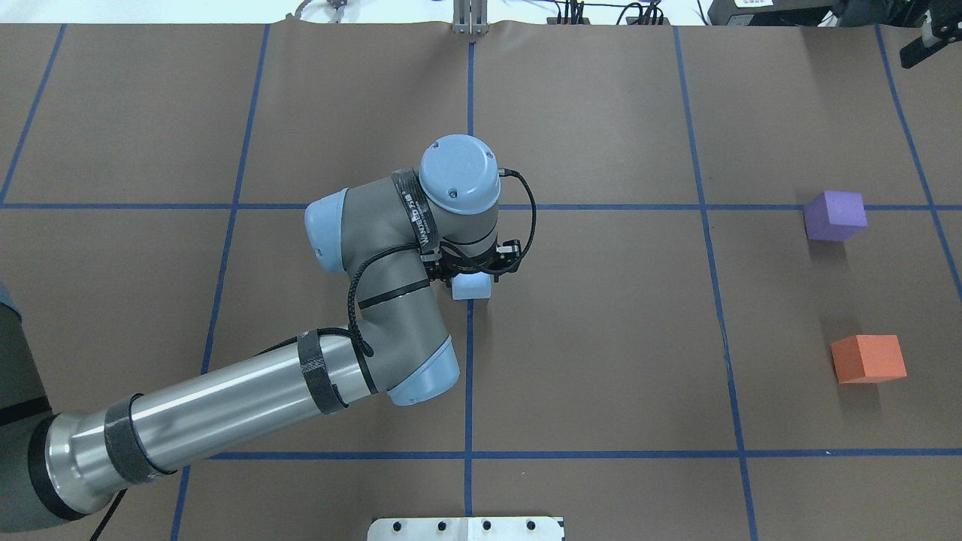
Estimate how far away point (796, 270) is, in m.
0.864
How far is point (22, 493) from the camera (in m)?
0.426
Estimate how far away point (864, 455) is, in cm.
76.3
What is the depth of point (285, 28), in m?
1.021
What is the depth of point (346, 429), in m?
0.767
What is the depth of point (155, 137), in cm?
93.9
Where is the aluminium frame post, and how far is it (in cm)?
(470, 16), 99.2 cm
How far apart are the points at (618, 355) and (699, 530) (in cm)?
26.1
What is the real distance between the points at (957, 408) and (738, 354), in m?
0.327
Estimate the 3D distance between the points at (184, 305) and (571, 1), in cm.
95.5
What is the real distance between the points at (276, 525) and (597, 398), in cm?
48.5
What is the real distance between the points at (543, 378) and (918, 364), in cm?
58.4
